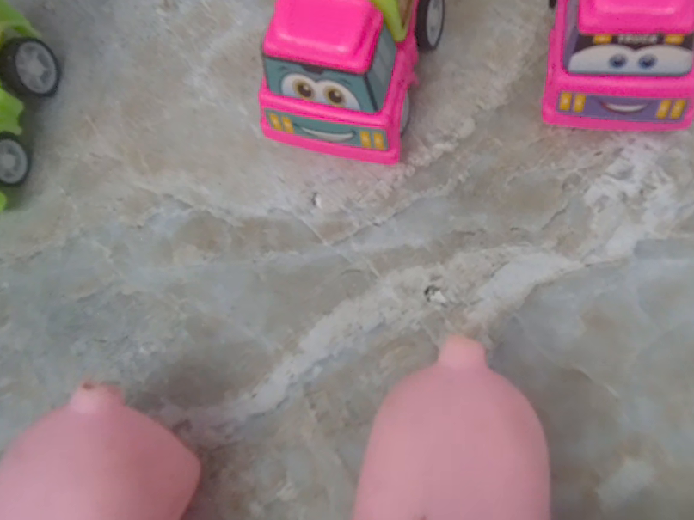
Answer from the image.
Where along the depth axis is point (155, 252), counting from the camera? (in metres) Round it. 0.14 m
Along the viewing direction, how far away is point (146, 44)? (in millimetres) 156 mm
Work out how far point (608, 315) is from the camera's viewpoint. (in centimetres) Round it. 10 cm
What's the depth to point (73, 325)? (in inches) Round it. 5 in
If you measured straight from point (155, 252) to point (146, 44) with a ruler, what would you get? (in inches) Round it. 2 in
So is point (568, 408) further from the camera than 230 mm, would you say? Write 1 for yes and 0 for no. 0
